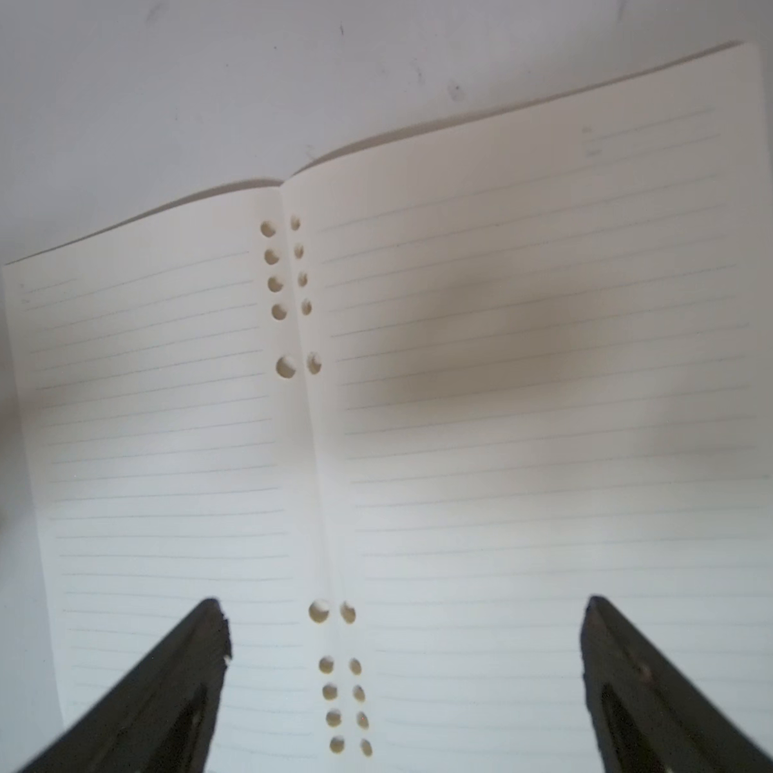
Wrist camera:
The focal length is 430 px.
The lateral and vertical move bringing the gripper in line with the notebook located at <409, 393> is 0.6cm to the right and 1.6cm up.
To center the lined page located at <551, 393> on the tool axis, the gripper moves 5.3cm to the right and 2.1cm up.
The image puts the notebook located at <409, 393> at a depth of 15.5cm.
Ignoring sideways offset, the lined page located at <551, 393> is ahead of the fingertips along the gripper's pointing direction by 6.5cm.
